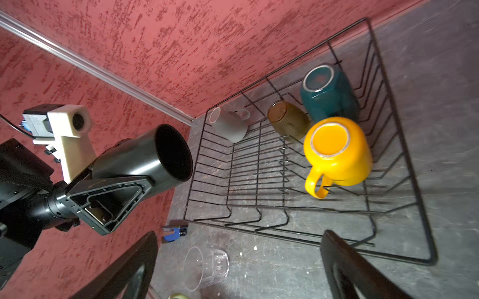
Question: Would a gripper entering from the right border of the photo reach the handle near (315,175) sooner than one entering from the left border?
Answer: Yes

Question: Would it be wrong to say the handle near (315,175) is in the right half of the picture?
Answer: No

